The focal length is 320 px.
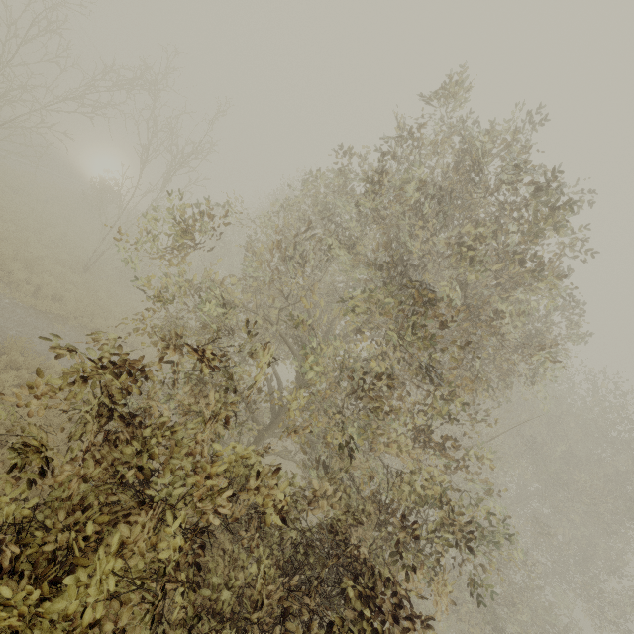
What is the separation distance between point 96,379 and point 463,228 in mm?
5571

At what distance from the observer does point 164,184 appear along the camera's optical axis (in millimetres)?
15898

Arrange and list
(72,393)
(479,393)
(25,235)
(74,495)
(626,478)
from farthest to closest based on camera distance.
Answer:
(25,235) → (626,478) → (479,393) → (72,393) → (74,495)

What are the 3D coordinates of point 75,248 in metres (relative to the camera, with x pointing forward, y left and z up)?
(17.47, 13.29, 3.79)

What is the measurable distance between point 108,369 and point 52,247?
17.0 m

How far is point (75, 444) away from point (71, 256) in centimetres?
1228

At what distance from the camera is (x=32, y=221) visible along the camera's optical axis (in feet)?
50.3

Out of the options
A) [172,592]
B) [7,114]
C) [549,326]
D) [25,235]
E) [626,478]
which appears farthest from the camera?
[7,114]

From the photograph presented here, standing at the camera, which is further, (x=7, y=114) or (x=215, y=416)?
(x=7, y=114)

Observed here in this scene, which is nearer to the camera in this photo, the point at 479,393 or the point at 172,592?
the point at 172,592

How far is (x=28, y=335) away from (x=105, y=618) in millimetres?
10762

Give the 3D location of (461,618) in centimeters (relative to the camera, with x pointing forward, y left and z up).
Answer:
(1348, -613, -1283)

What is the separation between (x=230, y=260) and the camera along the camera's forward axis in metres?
21.6

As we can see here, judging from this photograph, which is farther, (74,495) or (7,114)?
(7,114)

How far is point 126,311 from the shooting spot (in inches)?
648

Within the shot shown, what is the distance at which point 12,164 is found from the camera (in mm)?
20172

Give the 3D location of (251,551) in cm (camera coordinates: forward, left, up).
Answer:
(397, 83, -294)

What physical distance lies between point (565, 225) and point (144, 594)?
5.86 m

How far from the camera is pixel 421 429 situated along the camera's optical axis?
564 cm

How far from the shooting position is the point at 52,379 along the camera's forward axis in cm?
328

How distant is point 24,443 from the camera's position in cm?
257

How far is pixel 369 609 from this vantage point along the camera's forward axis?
367cm
